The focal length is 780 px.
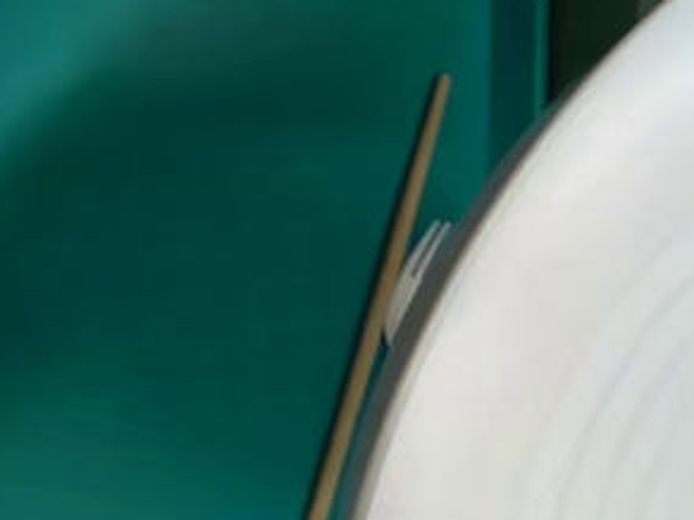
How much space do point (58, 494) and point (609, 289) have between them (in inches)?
8.00

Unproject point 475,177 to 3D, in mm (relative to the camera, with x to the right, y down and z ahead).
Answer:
(49, -31, 303)

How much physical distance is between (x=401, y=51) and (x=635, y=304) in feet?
0.611

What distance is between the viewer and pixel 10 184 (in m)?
0.227

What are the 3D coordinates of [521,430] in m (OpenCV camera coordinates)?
(0.024, 0.024, 0.106)

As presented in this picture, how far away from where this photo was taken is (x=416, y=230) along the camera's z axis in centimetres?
29.3

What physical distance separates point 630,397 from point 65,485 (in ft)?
0.644

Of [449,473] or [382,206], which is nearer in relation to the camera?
[449,473]

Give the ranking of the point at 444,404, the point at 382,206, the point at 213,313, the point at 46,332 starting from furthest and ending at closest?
the point at 382,206, the point at 213,313, the point at 46,332, the point at 444,404

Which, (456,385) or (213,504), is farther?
(213,504)

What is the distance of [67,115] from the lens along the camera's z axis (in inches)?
9.10

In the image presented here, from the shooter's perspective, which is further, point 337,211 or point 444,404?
point 337,211

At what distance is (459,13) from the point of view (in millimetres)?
287

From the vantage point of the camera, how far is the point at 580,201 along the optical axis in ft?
0.343

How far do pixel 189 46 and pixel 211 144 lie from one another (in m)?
0.030

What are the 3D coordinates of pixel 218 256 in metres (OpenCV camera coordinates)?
(-0.043, -0.001, 0.259)

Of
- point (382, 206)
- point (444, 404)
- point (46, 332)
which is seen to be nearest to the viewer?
point (444, 404)

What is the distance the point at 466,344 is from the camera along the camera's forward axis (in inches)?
3.95

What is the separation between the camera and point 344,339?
0.940 feet

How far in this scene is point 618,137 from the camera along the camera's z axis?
0.105m

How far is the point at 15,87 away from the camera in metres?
0.224

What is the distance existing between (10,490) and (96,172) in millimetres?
104

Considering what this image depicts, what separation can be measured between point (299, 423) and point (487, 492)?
0.184m
